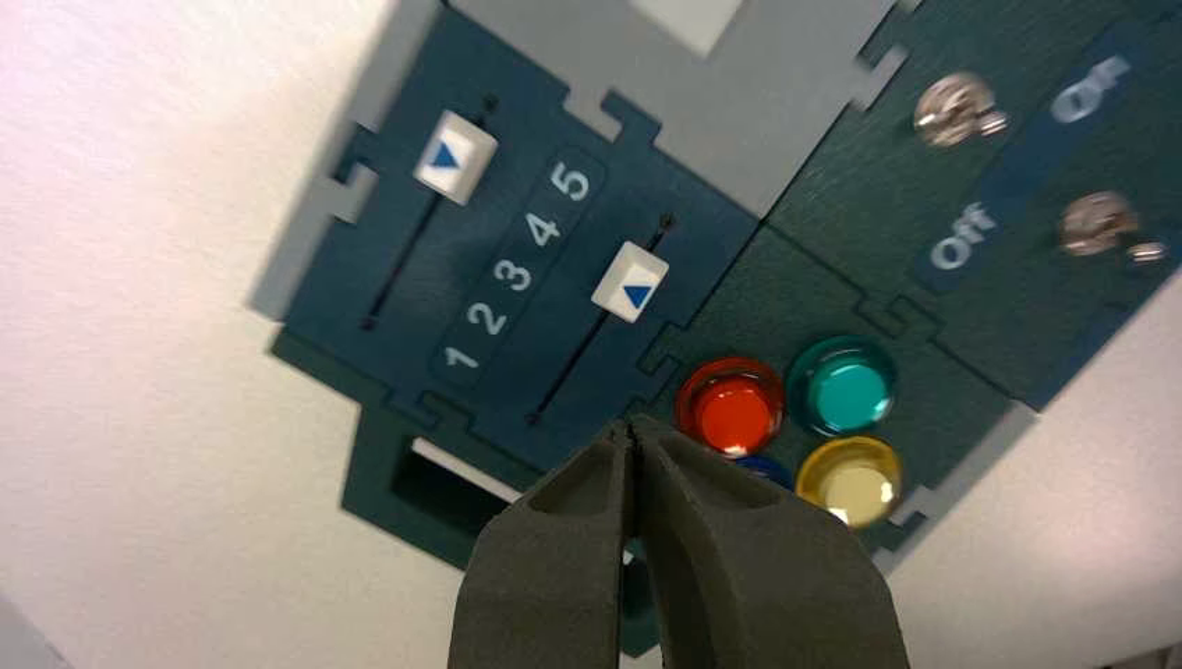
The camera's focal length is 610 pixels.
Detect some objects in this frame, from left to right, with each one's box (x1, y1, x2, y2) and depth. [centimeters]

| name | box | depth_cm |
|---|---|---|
| puzzle-piece control panel | [252, 0, 1182, 570] | 16.7 |
| red push button | [676, 357, 783, 457] | 17.3 |
| green push button | [789, 336, 895, 435] | 17.1 |
| yellow push button | [797, 436, 902, 528] | 18.2 |

